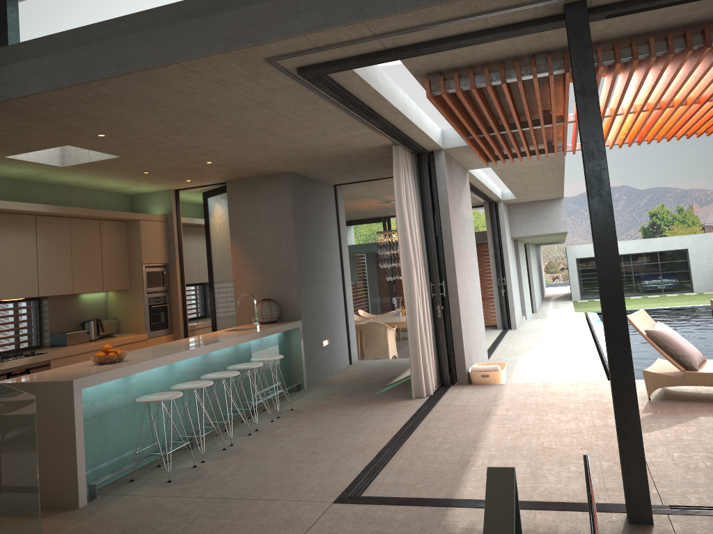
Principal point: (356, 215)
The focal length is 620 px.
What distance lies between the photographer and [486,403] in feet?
21.4

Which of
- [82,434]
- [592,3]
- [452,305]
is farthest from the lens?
[452,305]

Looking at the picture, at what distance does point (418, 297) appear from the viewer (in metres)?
7.20

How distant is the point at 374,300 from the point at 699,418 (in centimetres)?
1240

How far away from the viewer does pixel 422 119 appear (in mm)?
6743

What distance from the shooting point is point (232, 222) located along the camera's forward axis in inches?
345

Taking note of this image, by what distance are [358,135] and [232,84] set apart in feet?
7.51

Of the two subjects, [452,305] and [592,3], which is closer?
[592,3]

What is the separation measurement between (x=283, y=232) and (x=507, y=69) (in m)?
4.70

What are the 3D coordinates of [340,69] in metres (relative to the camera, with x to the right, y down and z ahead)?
(-0.11, -1.02, 4.30)

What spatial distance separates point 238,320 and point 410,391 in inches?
106

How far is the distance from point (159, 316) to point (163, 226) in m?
1.32

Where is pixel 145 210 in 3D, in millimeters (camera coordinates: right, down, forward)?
(-3177, -77, 9250)

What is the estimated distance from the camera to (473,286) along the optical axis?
9.01 meters

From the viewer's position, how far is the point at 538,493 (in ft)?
12.9

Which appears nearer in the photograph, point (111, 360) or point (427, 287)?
point (111, 360)

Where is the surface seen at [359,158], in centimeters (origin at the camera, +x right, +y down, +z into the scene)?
(4, -74, 799)

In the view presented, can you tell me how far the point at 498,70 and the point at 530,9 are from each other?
1.14 meters

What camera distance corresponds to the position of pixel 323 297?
30.2 feet

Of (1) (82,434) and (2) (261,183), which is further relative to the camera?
(2) (261,183)

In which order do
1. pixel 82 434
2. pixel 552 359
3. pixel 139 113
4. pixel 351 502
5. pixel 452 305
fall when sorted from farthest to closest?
pixel 552 359
pixel 452 305
pixel 139 113
pixel 82 434
pixel 351 502

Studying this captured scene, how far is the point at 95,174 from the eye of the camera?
750cm

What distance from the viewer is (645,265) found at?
3029 centimetres
